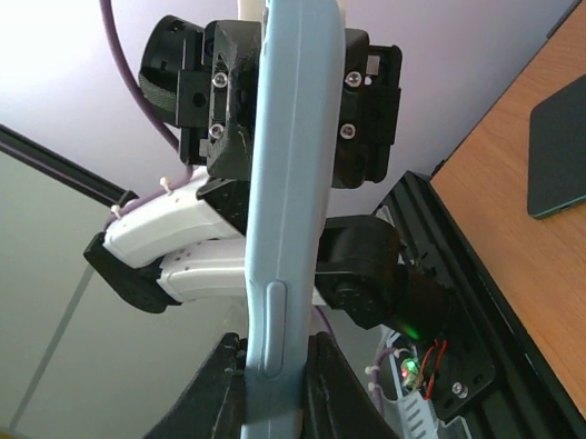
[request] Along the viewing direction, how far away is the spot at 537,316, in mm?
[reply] about 356 mm
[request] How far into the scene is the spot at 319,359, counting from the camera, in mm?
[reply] about 76 mm
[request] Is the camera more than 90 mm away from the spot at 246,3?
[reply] yes
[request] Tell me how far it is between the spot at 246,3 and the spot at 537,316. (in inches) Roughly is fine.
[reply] about 13 in
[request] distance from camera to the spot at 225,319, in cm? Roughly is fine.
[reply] about 100 cm
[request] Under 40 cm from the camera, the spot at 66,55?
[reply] no
